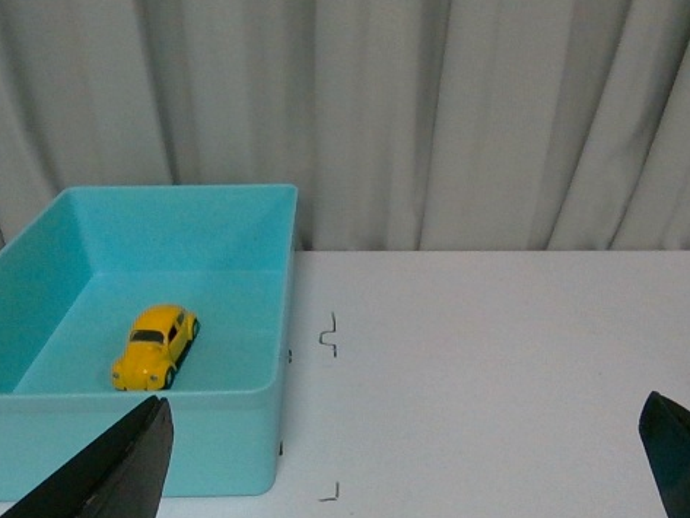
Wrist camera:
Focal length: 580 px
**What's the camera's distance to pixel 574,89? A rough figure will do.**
0.58 metres.

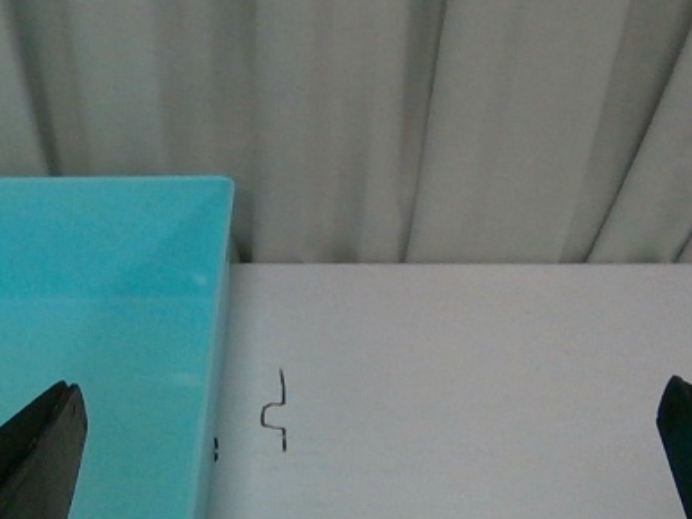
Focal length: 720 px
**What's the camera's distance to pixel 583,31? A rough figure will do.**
0.48 metres.

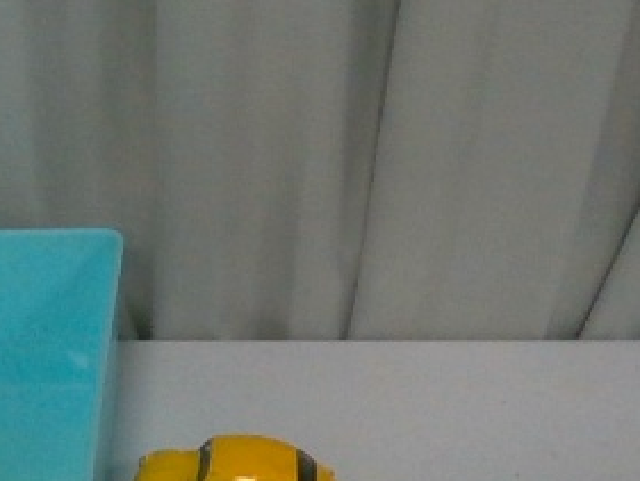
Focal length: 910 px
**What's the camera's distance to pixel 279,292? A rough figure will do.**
0.59 metres.

